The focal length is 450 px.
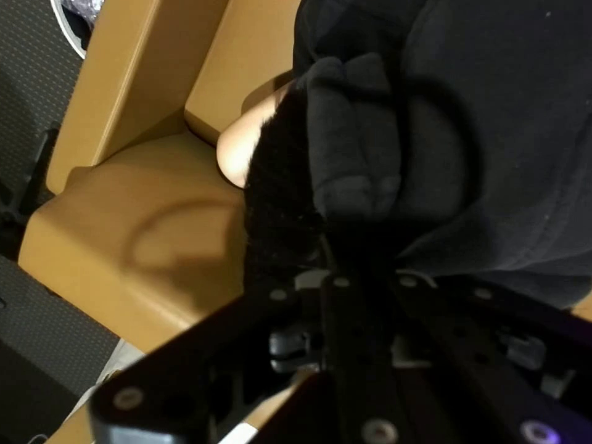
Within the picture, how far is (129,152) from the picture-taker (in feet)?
3.070

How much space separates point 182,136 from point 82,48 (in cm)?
40.8

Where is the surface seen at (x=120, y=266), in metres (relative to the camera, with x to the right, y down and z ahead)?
(-0.306, 0.078, 0.771)

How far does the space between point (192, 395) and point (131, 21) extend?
841mm

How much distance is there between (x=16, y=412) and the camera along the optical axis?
220.3 cm

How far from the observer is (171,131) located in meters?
1.090

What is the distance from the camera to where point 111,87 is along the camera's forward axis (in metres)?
0.830

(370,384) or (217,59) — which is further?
(217,59)

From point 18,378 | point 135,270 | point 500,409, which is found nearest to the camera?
point 500,409

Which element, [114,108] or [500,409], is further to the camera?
[114,108]

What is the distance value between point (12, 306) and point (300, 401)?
2.322 meters

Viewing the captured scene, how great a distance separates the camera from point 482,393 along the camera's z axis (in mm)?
80

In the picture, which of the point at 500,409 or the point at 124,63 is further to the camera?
the point at 124,63

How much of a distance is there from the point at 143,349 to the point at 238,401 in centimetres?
77.5

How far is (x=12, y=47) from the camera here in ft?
5.203

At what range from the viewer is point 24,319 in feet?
6.549

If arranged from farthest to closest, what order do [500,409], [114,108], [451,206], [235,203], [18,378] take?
[18,378] → [235,203] → [114,108] → [451,206] → [500,409]

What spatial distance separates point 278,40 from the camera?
0.959m

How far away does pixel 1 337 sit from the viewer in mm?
2068

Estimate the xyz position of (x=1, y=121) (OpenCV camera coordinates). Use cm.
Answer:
(-113.2, -38.8, 167.9)

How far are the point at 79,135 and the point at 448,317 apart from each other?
0.921 m

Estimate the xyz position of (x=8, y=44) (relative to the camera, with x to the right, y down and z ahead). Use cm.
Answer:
(-104.4, -64.4, 158.7)
